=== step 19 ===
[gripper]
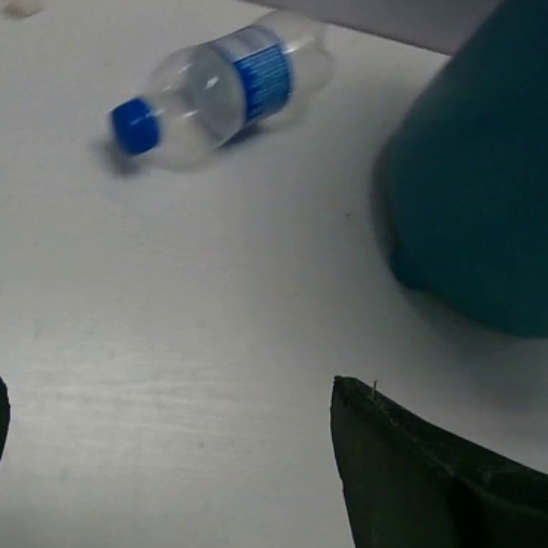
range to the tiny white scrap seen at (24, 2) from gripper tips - 34.5 cm
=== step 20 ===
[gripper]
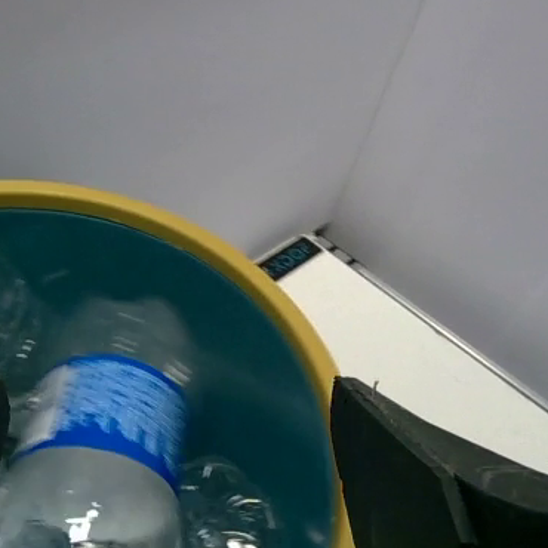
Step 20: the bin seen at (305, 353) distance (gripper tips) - 9.8 cm
